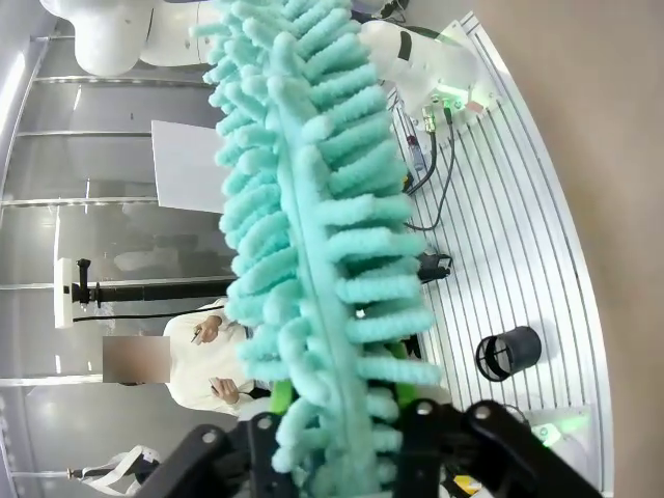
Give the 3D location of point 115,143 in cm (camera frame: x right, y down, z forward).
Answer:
(-171.4, -88.5, 251.3)

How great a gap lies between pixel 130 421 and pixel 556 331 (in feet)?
7.719

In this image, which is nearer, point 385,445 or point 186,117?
point 385,445

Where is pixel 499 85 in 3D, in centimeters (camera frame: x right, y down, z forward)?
(32.6, -33.3, 62.8)

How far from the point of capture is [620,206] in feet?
1.117

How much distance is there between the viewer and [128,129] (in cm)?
259.5

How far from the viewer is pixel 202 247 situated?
2578 mm

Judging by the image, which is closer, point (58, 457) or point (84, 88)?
point (58, 457)

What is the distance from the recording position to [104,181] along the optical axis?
94.05 inches

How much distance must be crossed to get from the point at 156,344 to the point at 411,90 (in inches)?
54.60

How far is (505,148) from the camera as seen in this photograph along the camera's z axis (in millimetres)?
638

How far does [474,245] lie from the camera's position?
72.3 centimetres

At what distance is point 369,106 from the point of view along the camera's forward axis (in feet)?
0.376

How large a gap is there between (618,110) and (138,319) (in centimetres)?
255.7

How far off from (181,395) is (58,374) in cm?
114.7

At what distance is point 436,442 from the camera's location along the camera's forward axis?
9.1cm

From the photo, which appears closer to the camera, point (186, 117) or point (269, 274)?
point (269, 274)

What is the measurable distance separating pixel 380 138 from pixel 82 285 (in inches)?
16.10

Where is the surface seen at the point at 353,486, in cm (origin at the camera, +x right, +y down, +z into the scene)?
(0.6, 6.5, 9.2)

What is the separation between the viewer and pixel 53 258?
2.065m

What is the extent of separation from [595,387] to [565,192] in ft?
1.076

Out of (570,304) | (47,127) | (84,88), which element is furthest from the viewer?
(84,88)

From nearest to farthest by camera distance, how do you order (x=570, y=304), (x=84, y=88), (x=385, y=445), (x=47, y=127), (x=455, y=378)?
(x=385, y=445)
(x=570, y=304)
(x=455, y=378)
(x=47, y=127)
(x=84, y=88)
